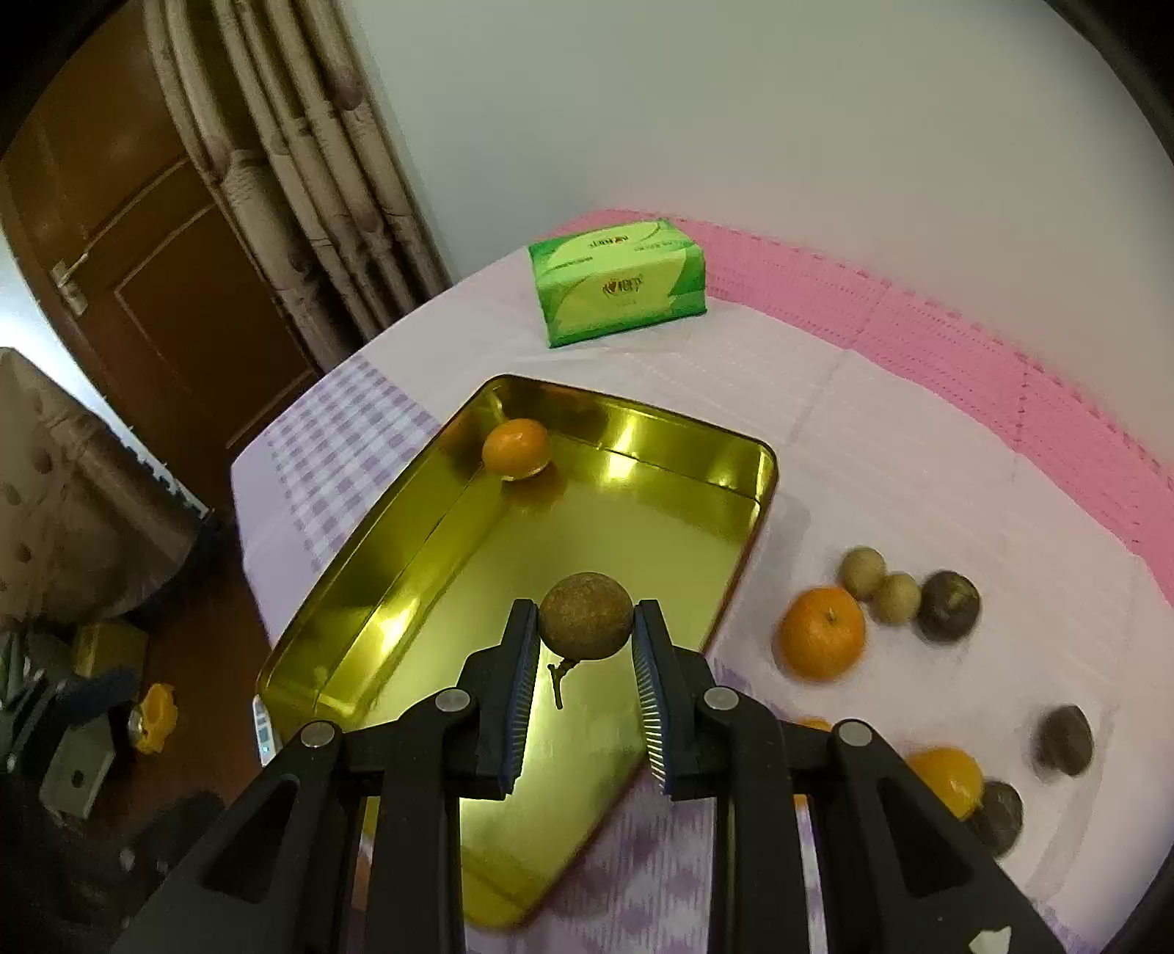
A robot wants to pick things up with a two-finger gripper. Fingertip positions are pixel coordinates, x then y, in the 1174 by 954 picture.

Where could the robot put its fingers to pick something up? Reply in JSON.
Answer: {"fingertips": [[806, 578], [836, 707]]}

